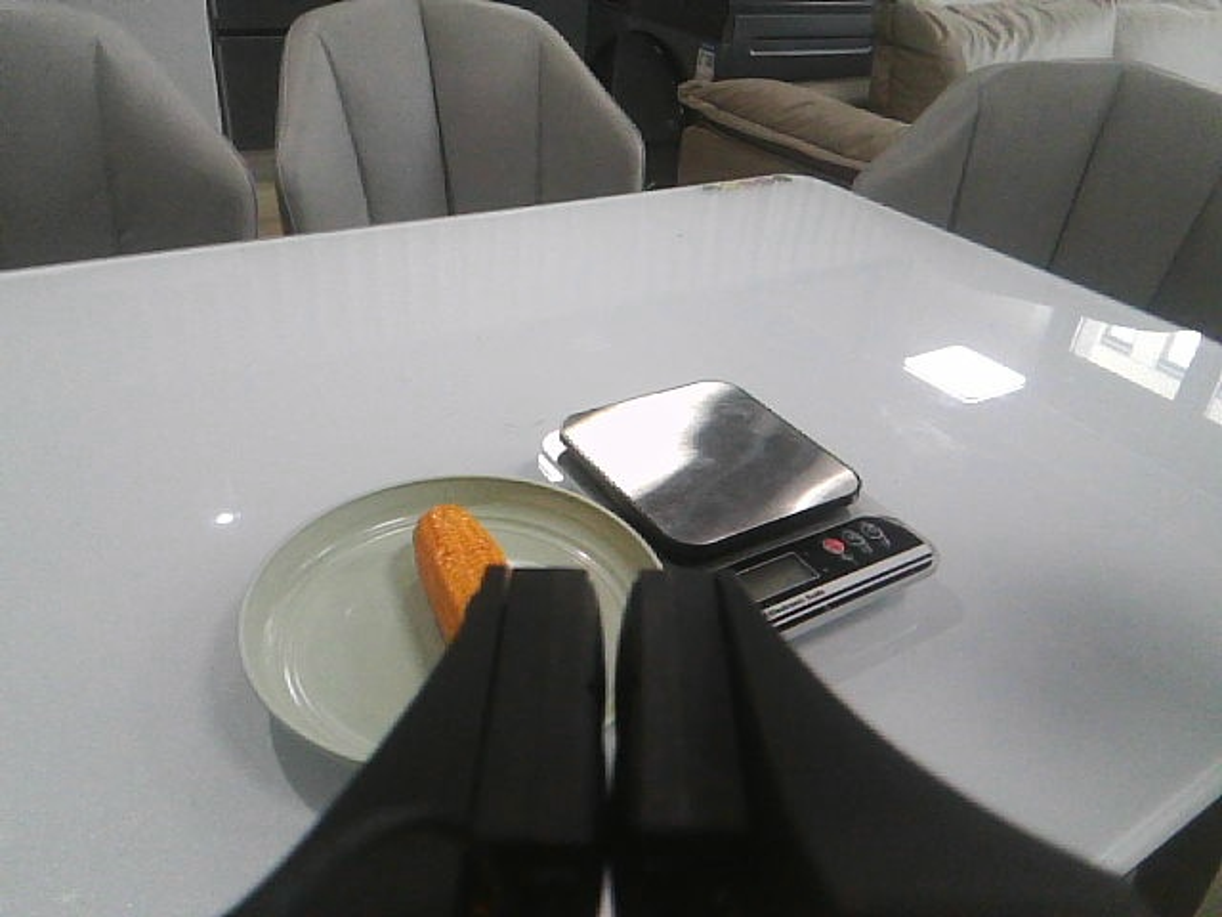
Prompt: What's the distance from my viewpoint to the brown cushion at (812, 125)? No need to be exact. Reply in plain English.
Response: About 72 in.

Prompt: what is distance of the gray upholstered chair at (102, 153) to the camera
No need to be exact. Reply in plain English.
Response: About 40 in from the camera.

